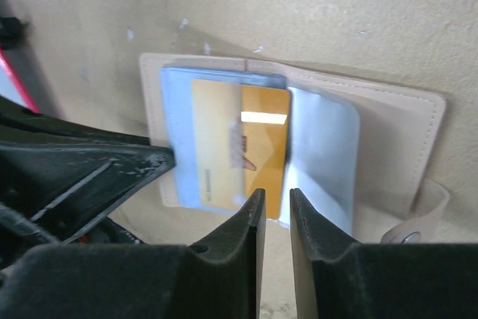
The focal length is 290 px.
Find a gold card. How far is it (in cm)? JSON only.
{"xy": [265, 102], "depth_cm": 15.2}
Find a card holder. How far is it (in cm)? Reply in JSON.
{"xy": [400, 111], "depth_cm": 13.1}
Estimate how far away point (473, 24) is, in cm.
10.5
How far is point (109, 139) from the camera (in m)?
0.166
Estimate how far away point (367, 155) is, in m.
0.148
